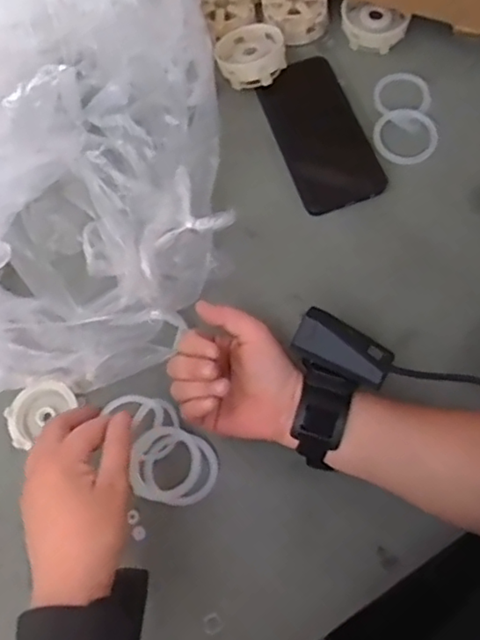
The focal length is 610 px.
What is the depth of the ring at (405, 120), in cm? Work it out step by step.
Opposite edges: (372, 137), (438, 137)
True size ≈ 6.2 cm
Size in pixels = 438 − 372 = 66 px
Distance = focal length × true size ÷ size in pixels = 610 × 6.2 ÷ 66 = 57.3 cm
